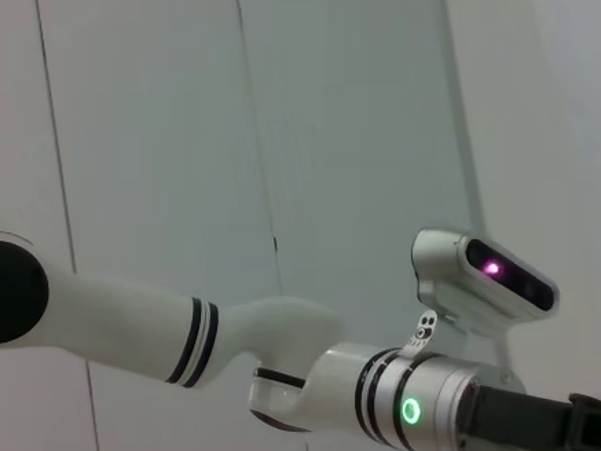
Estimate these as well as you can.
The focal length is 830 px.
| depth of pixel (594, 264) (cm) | 104.4 |
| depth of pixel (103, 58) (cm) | 148.4 |
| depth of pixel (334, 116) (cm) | 147.0 |
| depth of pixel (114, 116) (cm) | 147.2 |
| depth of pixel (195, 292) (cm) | 142.9 |
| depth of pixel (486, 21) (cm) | 128.2 |
